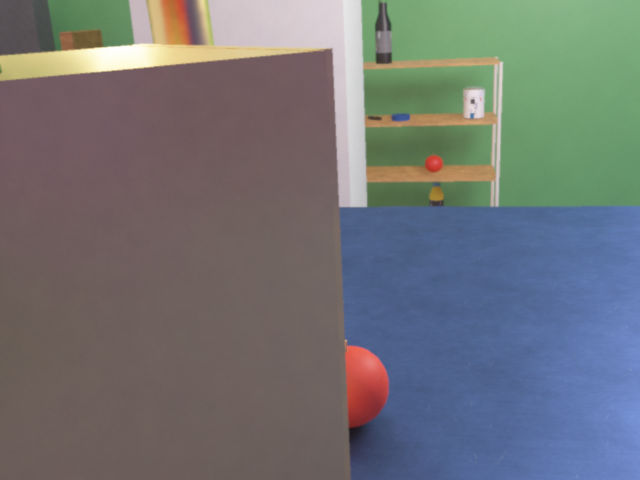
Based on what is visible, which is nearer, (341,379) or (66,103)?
(66,103)

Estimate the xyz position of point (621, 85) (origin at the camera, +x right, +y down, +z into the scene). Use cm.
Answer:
(118.8, -60.9, 277.4)

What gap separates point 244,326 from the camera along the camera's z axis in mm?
420

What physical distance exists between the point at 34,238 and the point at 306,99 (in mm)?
169

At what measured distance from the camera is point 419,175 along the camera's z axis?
2642 millimetres

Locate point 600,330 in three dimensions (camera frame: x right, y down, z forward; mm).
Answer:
(299, 96, 750)

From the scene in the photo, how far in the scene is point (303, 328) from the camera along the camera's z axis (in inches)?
17.64

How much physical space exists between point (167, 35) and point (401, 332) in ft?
1.282

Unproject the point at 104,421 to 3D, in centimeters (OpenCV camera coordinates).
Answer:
(-11.6, 9.7, 37.7)

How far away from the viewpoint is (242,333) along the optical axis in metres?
0.420

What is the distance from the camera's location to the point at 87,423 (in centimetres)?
37.2

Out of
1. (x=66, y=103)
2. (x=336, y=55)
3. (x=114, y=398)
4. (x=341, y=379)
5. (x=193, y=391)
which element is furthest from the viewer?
(x=336, y=55)

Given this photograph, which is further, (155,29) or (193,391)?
(155,29)

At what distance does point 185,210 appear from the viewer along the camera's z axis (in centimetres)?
37.9

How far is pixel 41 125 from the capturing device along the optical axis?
32.4 centimetres

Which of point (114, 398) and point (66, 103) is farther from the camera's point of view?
point (114, 398)

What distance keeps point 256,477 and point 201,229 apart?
17.3cm

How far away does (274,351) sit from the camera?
438 mm

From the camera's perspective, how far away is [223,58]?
0.383 meters

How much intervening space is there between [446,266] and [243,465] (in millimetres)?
566

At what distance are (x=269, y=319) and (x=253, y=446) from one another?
8.4 cm

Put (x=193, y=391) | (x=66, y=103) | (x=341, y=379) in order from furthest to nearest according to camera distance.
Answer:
(x=341, y=379), (x=193, y=391), (x=66, y=103)

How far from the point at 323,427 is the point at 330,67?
23.8cm
